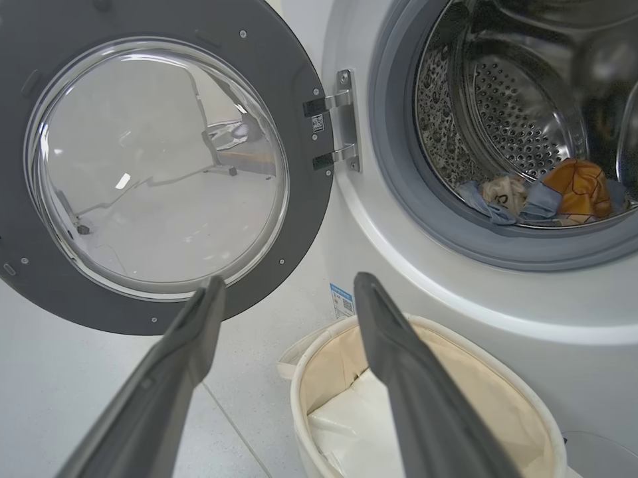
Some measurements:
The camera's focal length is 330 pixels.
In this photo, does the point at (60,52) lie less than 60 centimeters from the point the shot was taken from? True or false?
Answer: True
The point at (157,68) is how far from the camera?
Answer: Looks like 32.8 centimeters.
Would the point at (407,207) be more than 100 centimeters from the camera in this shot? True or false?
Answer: False
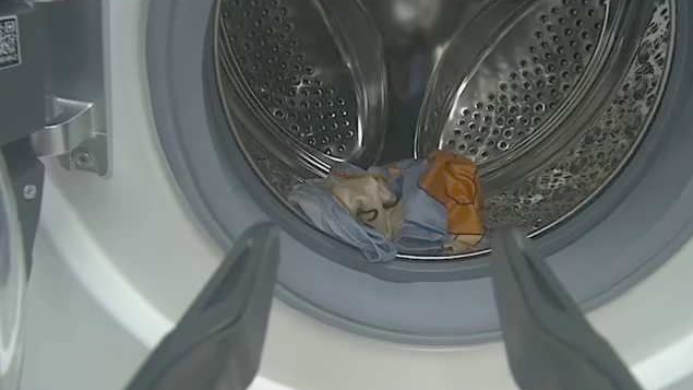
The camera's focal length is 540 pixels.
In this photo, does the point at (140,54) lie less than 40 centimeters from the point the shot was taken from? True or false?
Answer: True
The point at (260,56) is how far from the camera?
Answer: Looks like 62.5 centimeters.
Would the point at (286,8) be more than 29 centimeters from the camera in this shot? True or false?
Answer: True
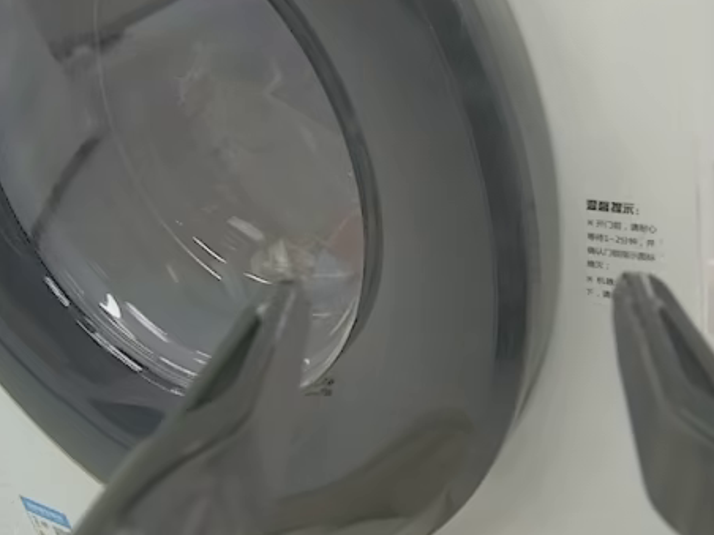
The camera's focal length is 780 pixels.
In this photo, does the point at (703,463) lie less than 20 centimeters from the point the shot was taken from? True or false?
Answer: True
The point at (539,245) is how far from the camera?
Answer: Looks like 31.6 centimeters.
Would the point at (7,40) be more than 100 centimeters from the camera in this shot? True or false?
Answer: False
